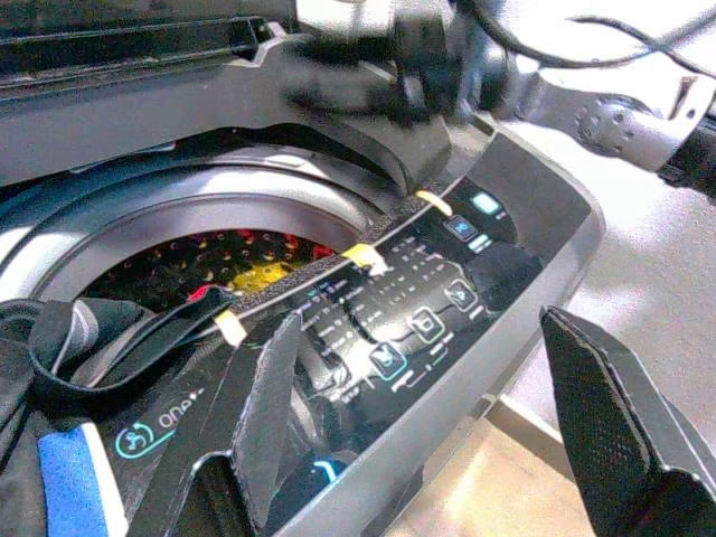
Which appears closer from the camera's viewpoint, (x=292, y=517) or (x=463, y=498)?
(x=292, y=517)

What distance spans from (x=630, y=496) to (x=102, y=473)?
0.528ft

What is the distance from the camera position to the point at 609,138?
0.303m

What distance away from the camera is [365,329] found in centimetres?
23.4

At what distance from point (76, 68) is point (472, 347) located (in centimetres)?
36.7

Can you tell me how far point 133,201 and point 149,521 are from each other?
47.6 cm

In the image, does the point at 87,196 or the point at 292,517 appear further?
the point at 87,196

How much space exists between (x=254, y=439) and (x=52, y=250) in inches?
17.09

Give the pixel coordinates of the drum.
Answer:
[201,241]

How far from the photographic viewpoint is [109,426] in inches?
6.57

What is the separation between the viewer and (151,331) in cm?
19.3

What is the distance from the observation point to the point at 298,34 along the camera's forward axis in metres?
0.478

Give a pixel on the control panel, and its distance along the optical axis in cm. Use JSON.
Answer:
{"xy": [415, 324], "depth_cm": 24.0}

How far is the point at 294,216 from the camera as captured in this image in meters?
0.560

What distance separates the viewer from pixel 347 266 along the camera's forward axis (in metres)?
0.265

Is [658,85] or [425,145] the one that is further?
[425,145]

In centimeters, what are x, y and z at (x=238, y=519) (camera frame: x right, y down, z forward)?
(-1.9, 4.1, 7.2)

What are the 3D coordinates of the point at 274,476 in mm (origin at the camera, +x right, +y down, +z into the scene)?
(-16, 40, 87)

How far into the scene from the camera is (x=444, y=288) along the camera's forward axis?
0.859 feet
